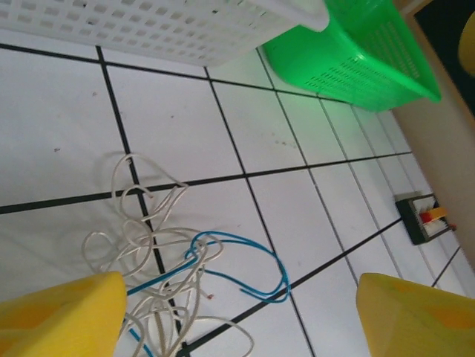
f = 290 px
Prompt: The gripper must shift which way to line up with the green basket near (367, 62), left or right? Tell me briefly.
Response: In this image, the green basket near (367, 62) sits on the gripper's right.

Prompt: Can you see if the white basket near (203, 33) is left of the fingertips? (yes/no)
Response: Yes.

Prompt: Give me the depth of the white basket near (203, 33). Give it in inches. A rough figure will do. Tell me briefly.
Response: In camera coordinates, the white basket near (203, 33) has a depth of 8 inches.

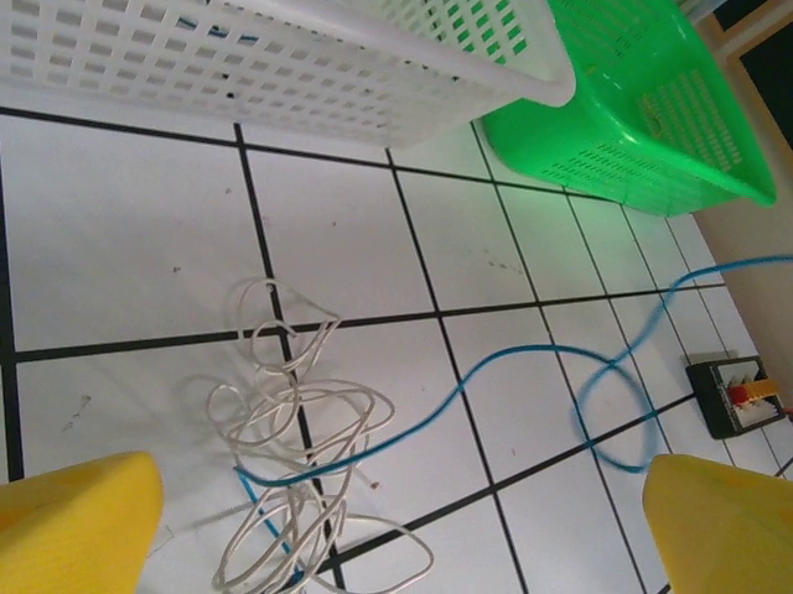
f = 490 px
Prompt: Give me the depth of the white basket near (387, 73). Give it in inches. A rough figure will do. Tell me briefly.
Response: In camera coordinates, the white basket near (387, 73) has a depth of 8 inches.

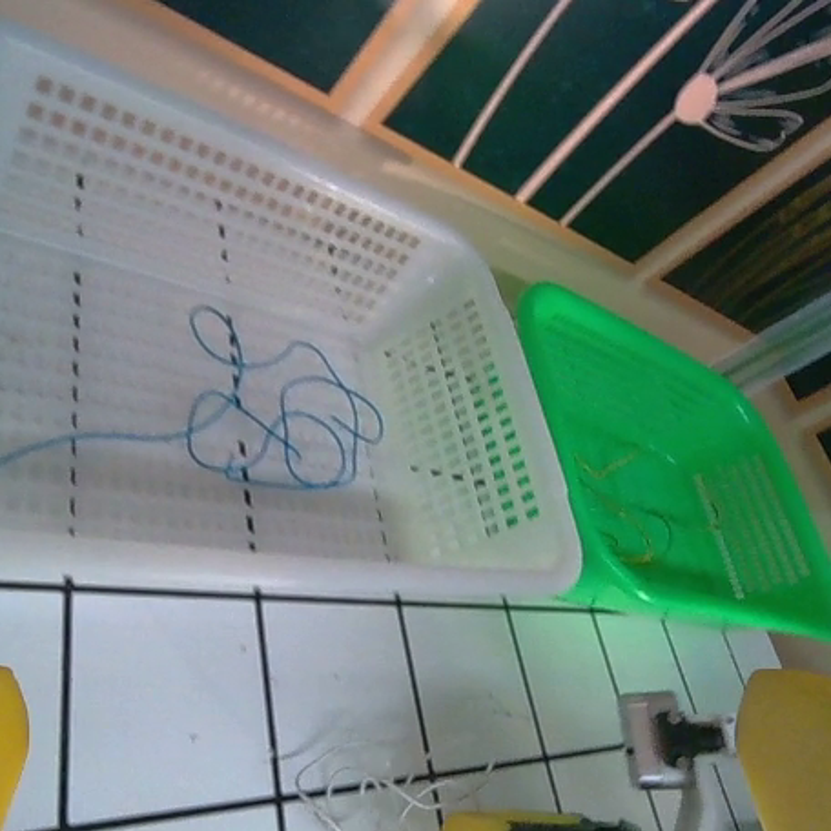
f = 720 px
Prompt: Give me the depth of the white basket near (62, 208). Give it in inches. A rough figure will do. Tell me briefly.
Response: In camera coordinates, the white basket near (62, 208) has a depth of 16 inches.

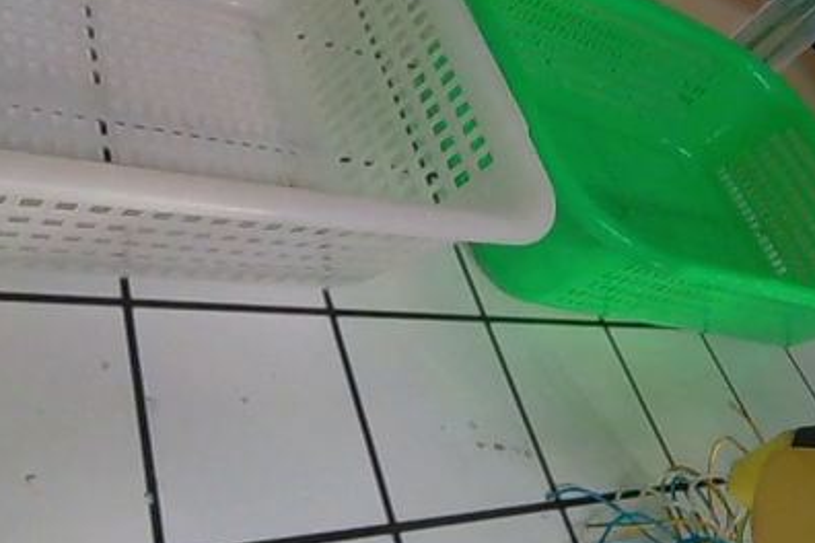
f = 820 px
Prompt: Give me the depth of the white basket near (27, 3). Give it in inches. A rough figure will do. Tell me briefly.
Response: In camera coordinates, the white basket near (27, 3) has a depth of 16 inches.

